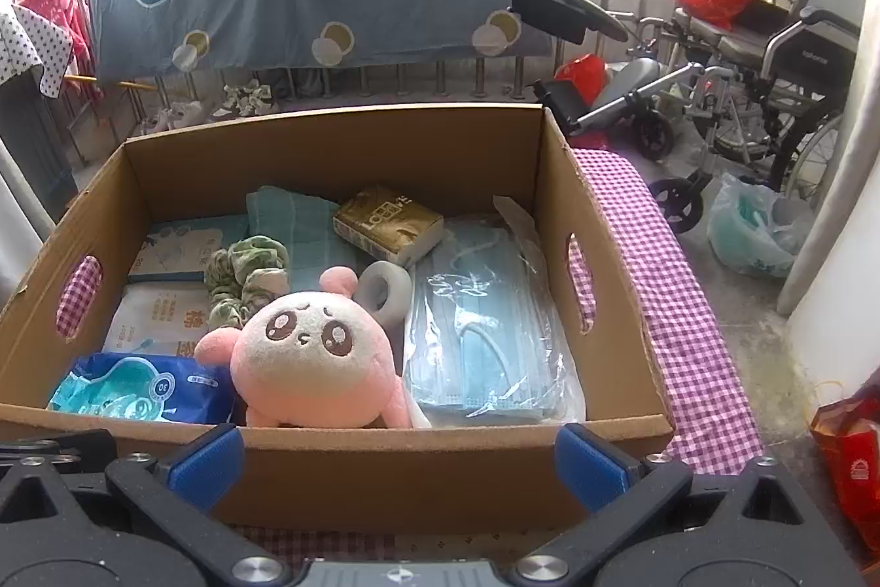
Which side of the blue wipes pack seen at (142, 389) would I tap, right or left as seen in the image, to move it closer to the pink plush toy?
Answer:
left
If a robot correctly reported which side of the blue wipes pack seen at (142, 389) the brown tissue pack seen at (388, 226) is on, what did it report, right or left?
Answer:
right
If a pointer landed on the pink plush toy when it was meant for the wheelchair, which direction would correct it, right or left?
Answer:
right
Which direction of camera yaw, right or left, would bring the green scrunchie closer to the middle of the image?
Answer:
left
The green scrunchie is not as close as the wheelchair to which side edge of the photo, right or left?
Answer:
right
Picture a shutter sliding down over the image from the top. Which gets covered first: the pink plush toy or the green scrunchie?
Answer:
the green scrunchie
